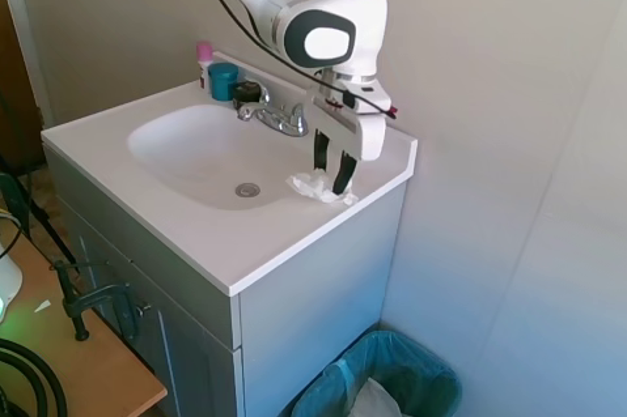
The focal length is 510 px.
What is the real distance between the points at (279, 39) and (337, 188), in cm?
27.7
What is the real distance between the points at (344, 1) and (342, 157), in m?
0.25
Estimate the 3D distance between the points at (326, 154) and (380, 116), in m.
0.17
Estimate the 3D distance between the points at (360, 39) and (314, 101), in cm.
17.3
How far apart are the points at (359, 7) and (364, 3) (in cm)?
0.9
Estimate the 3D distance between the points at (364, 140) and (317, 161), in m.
0.17
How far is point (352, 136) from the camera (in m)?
0.81
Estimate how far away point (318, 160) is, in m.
0.94
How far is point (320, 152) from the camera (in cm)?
93.2
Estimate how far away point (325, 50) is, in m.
0.73
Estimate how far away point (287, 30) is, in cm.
72.0
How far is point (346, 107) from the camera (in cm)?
80.4
